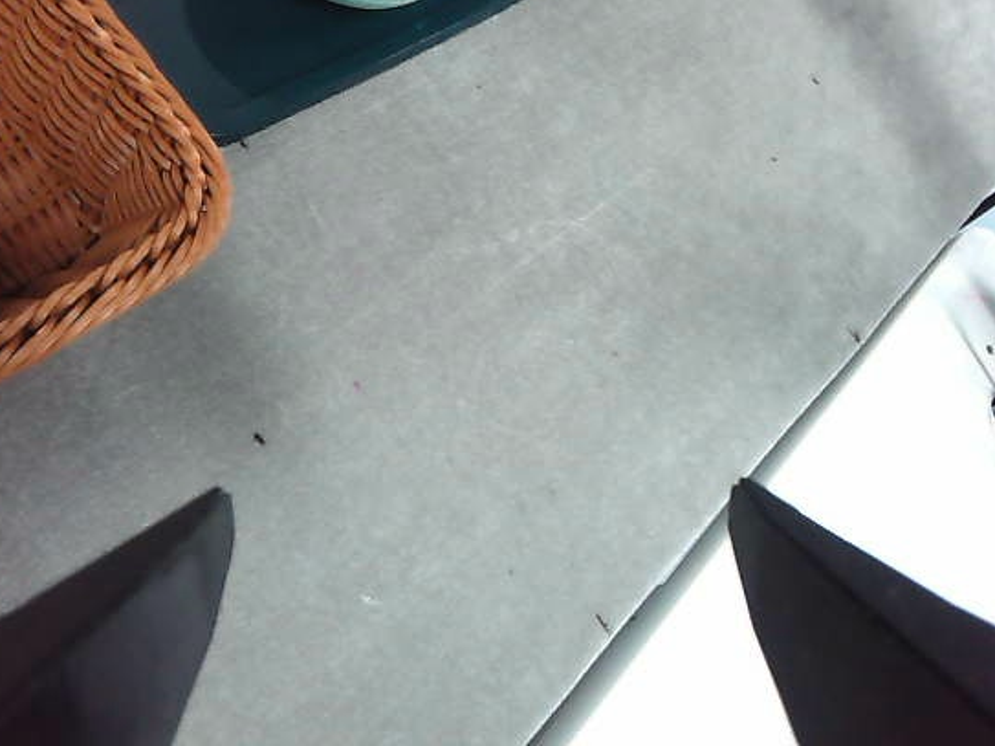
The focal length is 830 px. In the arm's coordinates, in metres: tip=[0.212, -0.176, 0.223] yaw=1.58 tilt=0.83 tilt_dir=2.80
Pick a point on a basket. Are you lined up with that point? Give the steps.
Basket: pixel (8, 50)
Going straight down, the gripper lands at: (291, 605)
Offset right in the image ≈ -0.118 m
Offset up in the image ≈ 0.177 m
Image right, in the arm's axes = (cos(yaw), sin(yaw)) = (cos(1.58), sin(1.58)) = (-0.009, 1.000)
Image up, in the arm's axes = (-sin(yaw), cos(yaw)) = (-1.000, -0.009)
Move = offset right × image right + offset up × image up = -0.118 × (-0.009, 1.000) + 0.177 × (-1.000, -0.009) = (-0.176, -0.120) m
Goal = tip + move = (0.212, -0.176) + (-0.176, -0.120) = (0.036, -0.296) m
Length of the move = √((-0.176)² + (-0.120)²) = 0.213 m
Lined up (within 0.02 m)? 0.213 ≥ 0.02, so no
